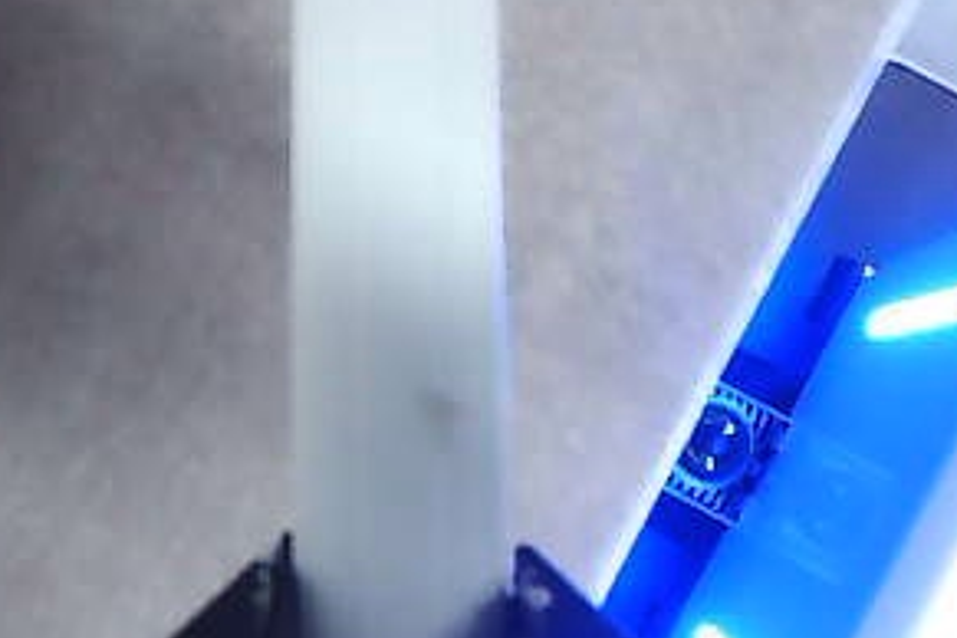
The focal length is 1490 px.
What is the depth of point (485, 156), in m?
0.116
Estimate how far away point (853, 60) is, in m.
0.261
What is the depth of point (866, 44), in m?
0.262
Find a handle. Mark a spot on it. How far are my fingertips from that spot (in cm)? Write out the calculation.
Where the fingertips would meet: at (398, 599), depth: about 13.3 cm
Handle: at (396, 333), depth: about 11.6 cm
Forward = object depth - fingertip depth = 11.6 - 13.3 = -1.7 cm
Right of the fingertips: about 0.0 cm
Down from the fingertips: about -2.4 cm
Distance = sqrt(forward^2 + right^2 + down^2) = sqrt((-1.7)^2 + 0.0^2 + (-2.4)^2) = 2.9 cm
